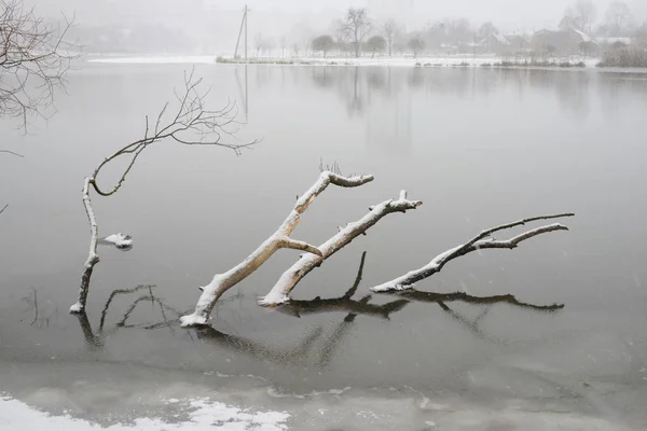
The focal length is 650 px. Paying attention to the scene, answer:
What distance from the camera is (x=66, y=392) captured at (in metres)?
7.05

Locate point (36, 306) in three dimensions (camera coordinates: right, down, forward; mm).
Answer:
(-4056, 1286, 9219)

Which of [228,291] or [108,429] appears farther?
[228,291]

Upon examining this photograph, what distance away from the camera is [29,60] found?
7543mm

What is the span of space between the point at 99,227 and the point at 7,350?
4.91 m

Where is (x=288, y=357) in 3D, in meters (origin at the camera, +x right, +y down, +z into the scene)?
(-0.43, 1.73, 7.99)

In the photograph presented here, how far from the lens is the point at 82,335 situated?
27.8 feet

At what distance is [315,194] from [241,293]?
6.13ft

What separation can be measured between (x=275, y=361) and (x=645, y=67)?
61.7 metres

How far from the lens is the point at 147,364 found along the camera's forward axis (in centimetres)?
775

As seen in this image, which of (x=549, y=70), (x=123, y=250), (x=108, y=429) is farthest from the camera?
(x=549, y=70)

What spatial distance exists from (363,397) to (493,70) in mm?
60942

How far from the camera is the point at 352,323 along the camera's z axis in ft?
29.3

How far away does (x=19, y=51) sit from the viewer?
7.43m

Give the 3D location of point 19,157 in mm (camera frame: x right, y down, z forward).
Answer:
(-9185, -1746, 19766)

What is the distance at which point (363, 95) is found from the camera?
39312 mm

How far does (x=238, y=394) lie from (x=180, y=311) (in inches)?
91.6

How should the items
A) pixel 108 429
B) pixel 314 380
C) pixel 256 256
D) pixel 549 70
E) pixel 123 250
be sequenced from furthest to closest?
1. pixel 549 70
2. pixel 123 250
3. pixel 256 256
4. pixel 314 380
5. pixel 108 429

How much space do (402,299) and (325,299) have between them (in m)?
1.14

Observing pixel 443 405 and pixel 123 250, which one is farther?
pixel 123 250

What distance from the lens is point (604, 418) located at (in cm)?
673

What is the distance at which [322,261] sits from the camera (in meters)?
10.1
